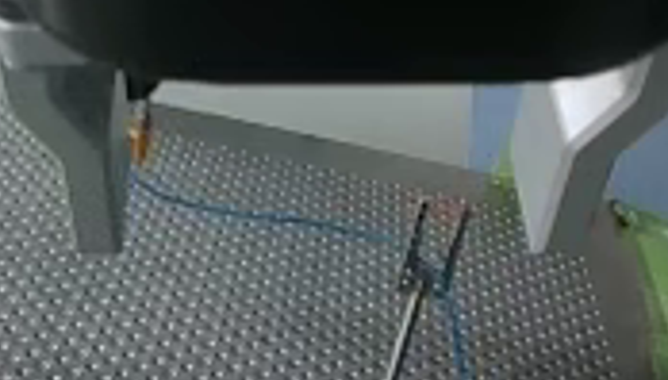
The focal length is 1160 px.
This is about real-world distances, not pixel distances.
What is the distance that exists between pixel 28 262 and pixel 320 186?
291mm

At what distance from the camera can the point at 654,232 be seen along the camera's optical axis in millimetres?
1088

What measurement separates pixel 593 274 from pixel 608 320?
6.4 cm

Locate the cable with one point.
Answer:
(270, 216)

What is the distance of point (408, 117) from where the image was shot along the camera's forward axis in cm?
138.4

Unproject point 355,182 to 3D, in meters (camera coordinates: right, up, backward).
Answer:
(0.019, 0.007, -1.043)

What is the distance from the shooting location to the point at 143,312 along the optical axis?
0.802 metres

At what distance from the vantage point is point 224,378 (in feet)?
2.500

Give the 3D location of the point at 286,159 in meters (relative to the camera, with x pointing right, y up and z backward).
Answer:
(-0.043, 0.028, -1.052)

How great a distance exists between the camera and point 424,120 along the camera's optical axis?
138.7cm

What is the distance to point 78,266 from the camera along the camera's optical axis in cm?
83.2

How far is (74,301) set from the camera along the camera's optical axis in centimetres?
79.6

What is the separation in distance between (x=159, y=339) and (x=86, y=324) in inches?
1.98

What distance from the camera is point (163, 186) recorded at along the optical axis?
3.144 feet
